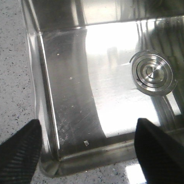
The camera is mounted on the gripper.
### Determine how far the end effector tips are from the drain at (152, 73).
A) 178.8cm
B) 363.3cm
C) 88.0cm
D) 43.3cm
D

